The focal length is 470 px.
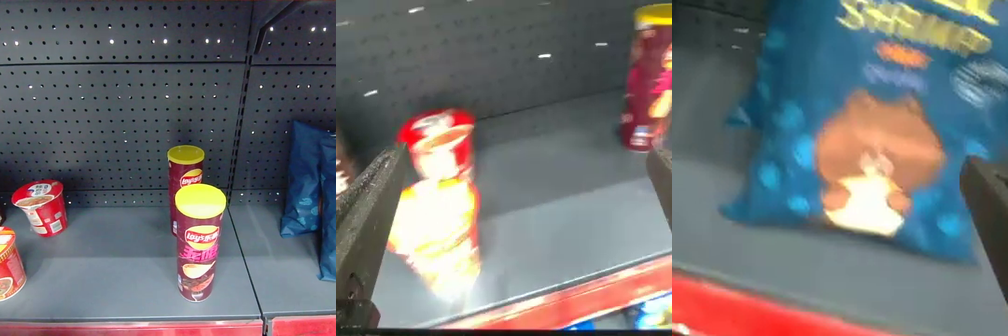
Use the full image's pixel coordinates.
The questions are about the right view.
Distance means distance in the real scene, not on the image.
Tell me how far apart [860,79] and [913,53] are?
0.054 m

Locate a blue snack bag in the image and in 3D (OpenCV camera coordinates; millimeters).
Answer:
[897, 81], at (37, -58, 327)

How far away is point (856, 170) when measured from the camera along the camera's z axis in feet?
1.068

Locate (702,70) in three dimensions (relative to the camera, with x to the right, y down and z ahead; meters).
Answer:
(-0.152, -0.109, 0.502)

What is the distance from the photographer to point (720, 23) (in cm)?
51.8

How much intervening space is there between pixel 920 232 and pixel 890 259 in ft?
0.126

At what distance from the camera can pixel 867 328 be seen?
1.086ft

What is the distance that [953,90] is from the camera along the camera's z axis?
327 mm

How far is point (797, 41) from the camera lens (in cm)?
33.7

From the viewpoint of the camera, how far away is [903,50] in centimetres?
34.8

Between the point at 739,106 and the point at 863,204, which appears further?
the point at 739,106

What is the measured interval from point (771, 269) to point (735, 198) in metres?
0.074

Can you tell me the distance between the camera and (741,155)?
0.421 metres

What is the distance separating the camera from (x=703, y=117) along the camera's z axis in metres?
0.449

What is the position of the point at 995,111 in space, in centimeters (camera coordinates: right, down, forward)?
(10.2, -3.7, 33.7)

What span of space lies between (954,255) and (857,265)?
7.2cm

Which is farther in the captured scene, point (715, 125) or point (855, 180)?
point (715, 125)

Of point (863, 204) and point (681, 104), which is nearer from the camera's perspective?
point (863, 204)
